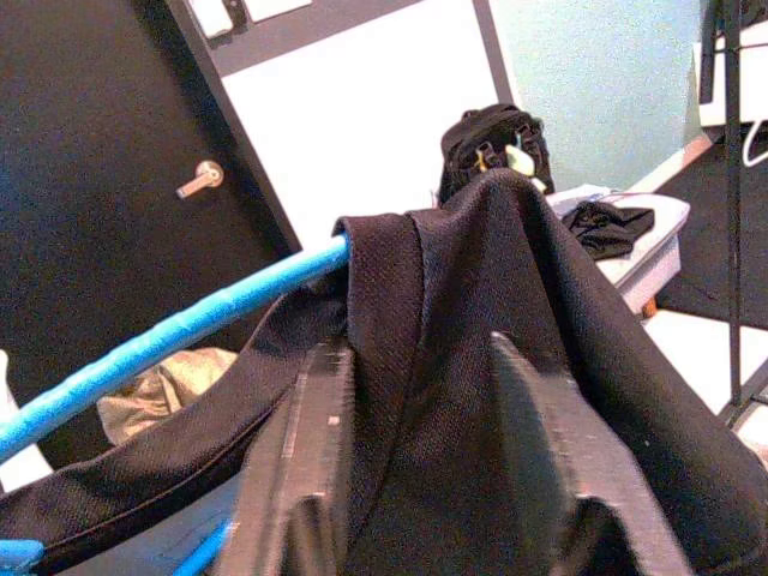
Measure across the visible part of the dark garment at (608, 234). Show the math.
Physical size ≈ 11.9 cm
Edges: (608, 203), (608, 257)
Size in pixels = 257 - 203 = 54 px
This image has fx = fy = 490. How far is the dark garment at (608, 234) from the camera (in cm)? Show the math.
Depth = focal length × physical size / size in pixels = 490 × 11.9 / 54 = 108.0 cm
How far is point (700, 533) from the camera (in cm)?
9.9
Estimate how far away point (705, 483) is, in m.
0.100
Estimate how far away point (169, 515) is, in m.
0.108
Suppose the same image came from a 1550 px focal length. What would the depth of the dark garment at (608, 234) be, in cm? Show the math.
Depth = focal length × physical size / size in pixels = 1550 × 11.9 / 54 = 341.6 cm
